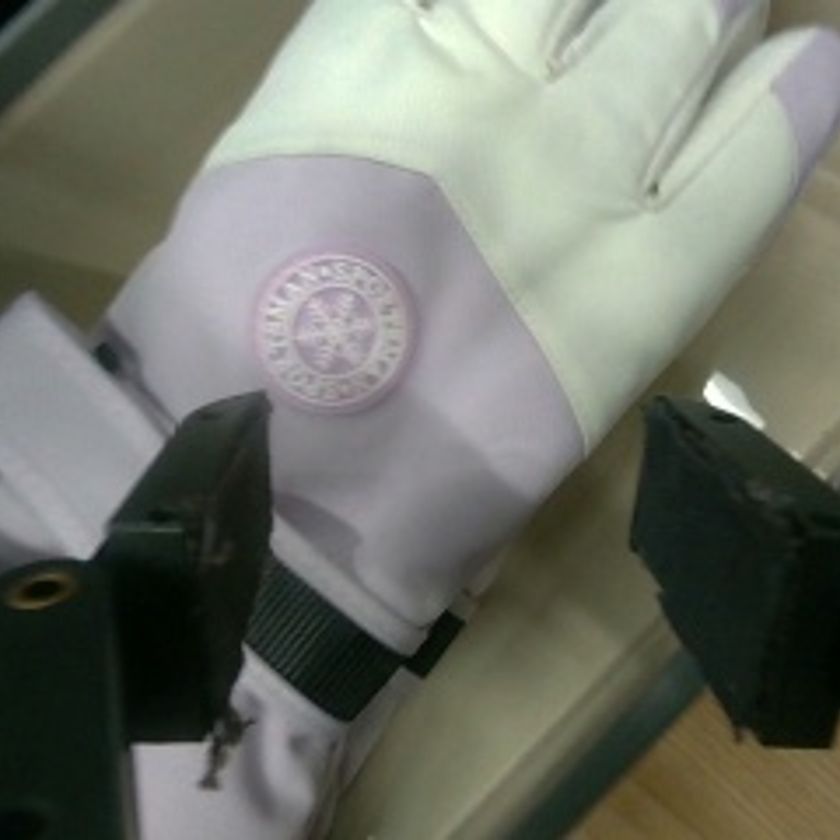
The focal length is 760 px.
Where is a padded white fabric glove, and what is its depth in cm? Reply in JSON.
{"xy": [491, 194], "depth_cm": 13.7}
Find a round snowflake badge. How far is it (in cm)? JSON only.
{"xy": [334, 302], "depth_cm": 13.5}
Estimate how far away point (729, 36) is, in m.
0.146
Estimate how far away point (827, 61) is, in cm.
14.9
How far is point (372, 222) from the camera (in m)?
0.136
